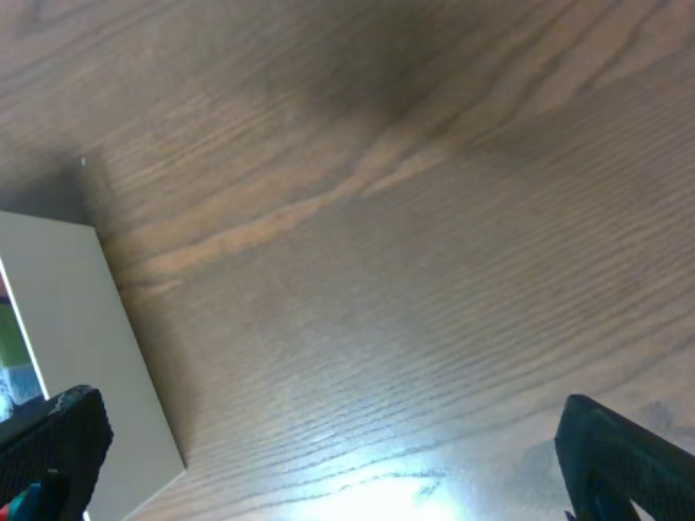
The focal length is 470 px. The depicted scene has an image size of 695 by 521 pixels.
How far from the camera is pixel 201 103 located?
0.331 m

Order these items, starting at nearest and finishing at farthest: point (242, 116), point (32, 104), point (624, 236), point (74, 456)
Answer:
1. point (74, 456)
2. point (624, 236)
3. point (242, 116)
4. point (32, 104)

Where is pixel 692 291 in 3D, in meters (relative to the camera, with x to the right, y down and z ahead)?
(0.197, 0.018, 0.275)

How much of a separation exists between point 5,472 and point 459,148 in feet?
0.928

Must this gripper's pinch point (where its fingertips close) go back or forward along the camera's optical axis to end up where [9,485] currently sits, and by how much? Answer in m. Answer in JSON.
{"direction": "back", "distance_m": 0.029}

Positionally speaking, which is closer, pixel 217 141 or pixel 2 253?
pixel 2 253

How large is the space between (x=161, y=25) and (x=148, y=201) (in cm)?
13.3

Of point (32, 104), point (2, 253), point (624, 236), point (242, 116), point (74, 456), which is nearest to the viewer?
point (74, 456)

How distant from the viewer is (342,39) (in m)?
0.317

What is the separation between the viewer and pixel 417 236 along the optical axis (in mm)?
301

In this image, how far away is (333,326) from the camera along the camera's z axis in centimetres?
30.7

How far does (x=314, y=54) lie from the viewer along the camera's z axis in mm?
319

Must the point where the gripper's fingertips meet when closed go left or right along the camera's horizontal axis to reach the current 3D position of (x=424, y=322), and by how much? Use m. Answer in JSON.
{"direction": "right", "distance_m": 0.053}

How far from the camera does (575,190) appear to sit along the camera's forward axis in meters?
0.288

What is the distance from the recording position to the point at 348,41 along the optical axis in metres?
0.316

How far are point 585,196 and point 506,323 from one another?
0.090 m

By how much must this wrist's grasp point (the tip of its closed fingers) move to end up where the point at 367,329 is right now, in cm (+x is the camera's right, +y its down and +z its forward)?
(1.7, 1.0, 20.8)

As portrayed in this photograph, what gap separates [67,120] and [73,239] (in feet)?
0.344

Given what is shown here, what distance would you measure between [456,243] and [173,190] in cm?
20.0

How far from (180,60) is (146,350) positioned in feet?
0.695

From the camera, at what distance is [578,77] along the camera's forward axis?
0.291m

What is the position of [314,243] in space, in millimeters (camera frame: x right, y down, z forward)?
(-22, -11, 312)

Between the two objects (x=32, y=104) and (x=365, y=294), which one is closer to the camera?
(x=365, y=294)

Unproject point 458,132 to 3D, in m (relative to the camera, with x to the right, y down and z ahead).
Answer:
(0.070, -0.081, 0.301)

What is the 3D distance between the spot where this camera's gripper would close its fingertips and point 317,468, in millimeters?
232

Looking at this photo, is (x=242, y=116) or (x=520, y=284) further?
(x=242, y=116)

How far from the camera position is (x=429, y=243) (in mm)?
300
